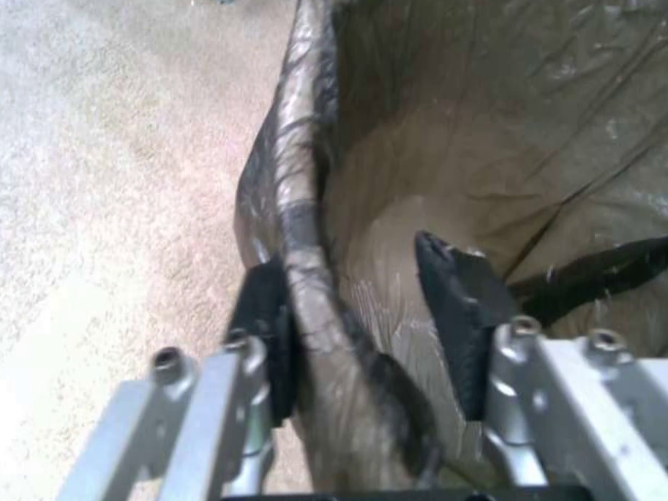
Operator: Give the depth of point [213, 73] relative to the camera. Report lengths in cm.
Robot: 46.6 cm from the camera.
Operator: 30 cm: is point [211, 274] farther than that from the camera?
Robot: Yes
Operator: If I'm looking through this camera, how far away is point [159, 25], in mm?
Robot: Approximately 483 mm.
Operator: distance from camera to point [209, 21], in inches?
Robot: About 19.7 in from the camera.
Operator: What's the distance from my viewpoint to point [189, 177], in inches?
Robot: I'd say 15.6 in.
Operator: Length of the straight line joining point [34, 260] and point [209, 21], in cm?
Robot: They're about 31.5 cm apart.
